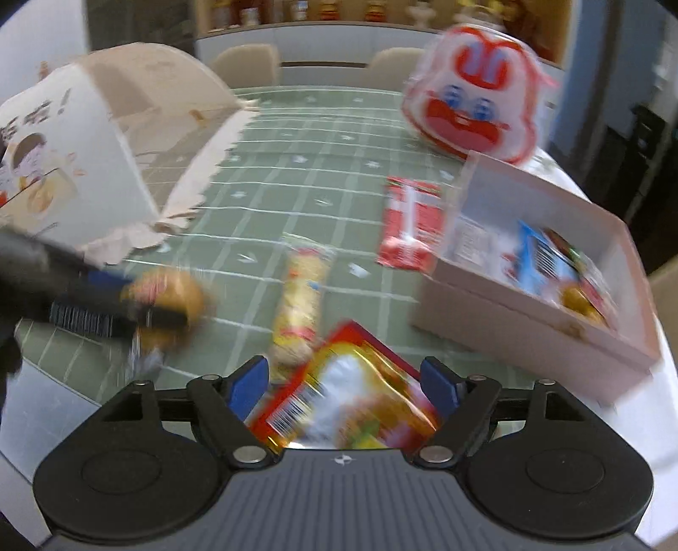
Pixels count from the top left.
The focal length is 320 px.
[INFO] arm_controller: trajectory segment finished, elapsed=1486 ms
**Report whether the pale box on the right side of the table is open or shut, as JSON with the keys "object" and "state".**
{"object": "pale box", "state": "open"}

**the depth at the red snack bag located at (x=343, y=407), in cm? Leave out the unit.**
17.4

**Judging from the image, how far is the red snack bag located at (x=343, y=407) from the spot at pixel (x=428, y=414), in cm? Leave out the unit.**
5.0

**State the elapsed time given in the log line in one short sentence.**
The elapsed time was 1486 ms.

**Guess how far the spot at pixel (x=453, y=423) is from the lens. I need it in cm. Leave out the unit.**
6.7

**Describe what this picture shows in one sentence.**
A wrist-camera view shows a black gripper over a table with a green checked cloth, where several packaged snacks lie near a pale box holding more packets, while another robot arm reaches in from the left.

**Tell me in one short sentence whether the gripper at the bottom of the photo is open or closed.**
The gripper is open.

